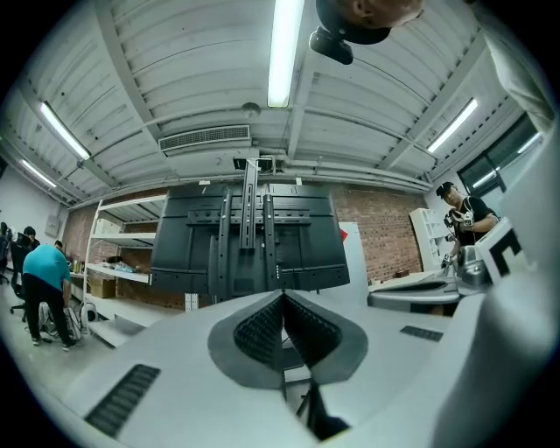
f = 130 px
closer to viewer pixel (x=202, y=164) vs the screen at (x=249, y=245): The screen at (x=249, y=245).
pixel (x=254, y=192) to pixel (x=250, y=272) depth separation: 0.097 m.
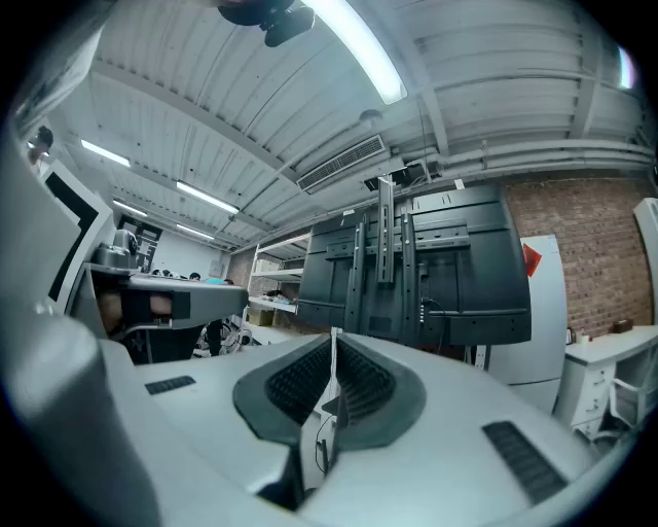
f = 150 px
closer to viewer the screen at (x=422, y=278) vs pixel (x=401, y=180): The screen at (x=422, y=278).
